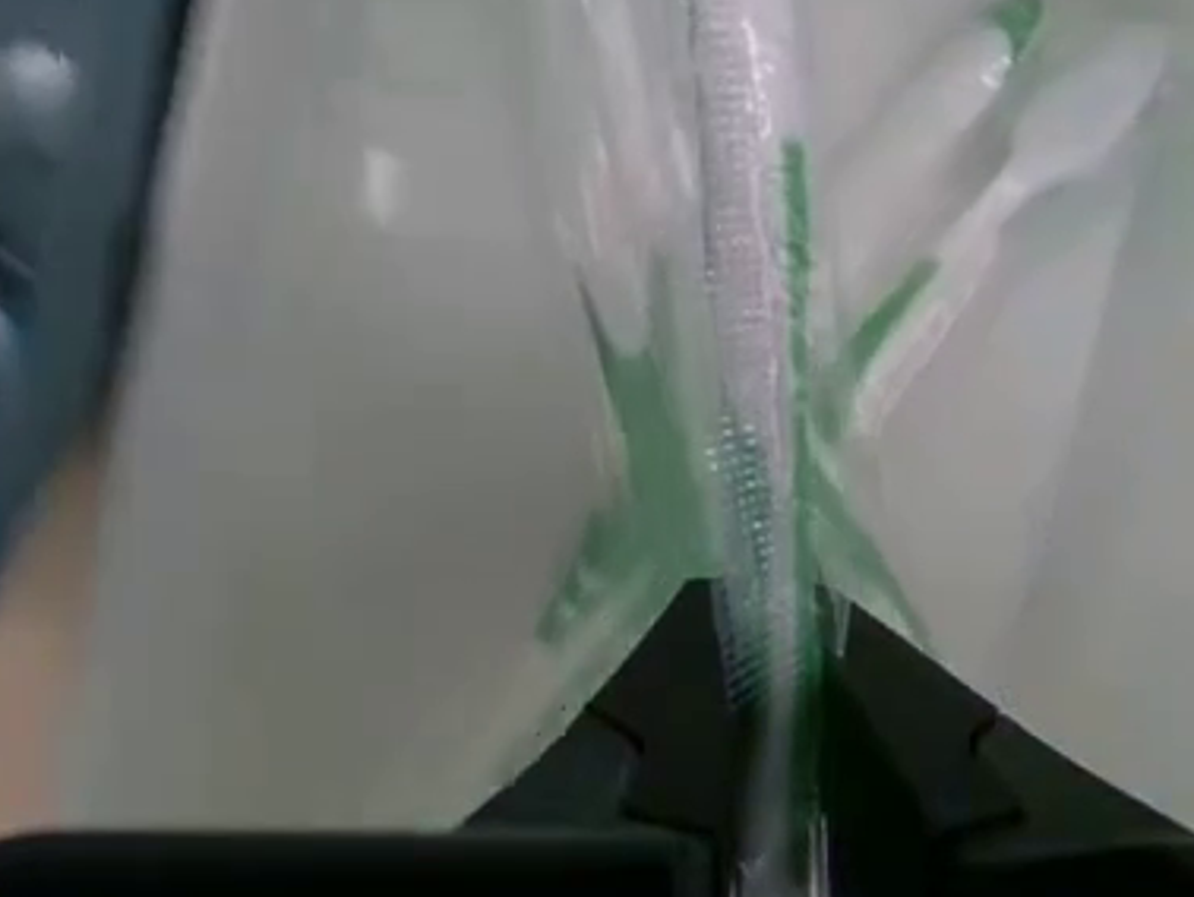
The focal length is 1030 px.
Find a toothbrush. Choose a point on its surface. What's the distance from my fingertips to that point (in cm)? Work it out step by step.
Where the fingertips would meet: at (765, 623), depth ≈ 10.9 cm
Toothbrush: at (1085, 115), depth ≈ 15.1 cm
Ahead = object depth - fingertip depth = 15.1 - 10.9 = 4.2 cm
Right of the fingertips ≈ 5.1 cm
Down from the fingertips ≈ -6.8 cm
Total distance = √(ahead² + right² + down²) = √(4.2² + 5.1² + (-6.8)²) = 9.5 cm
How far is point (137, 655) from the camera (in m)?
0.143
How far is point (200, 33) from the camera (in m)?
0.125
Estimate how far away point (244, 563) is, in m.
0.145
